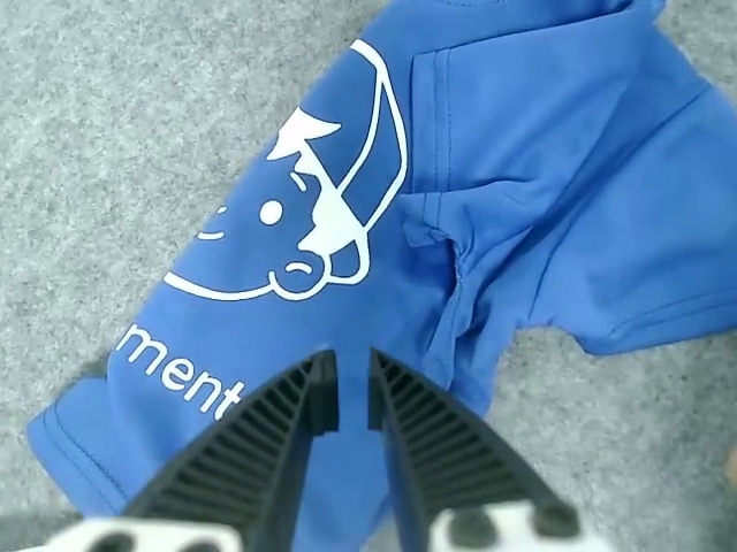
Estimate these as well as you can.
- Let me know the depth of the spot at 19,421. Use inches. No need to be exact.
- 10 inches
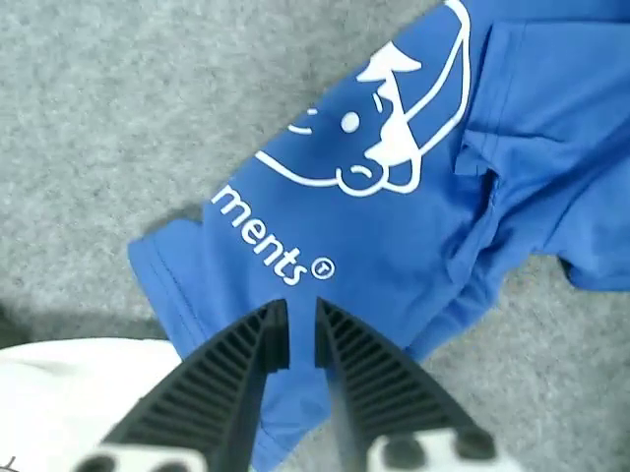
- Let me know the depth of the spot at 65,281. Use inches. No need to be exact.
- 11 inches
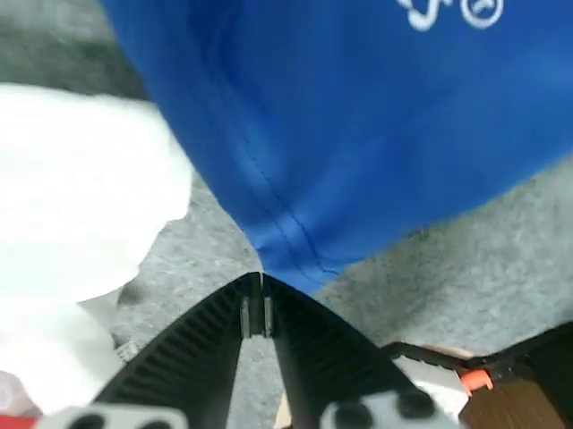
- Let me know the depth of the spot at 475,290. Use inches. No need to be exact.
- 8 inches
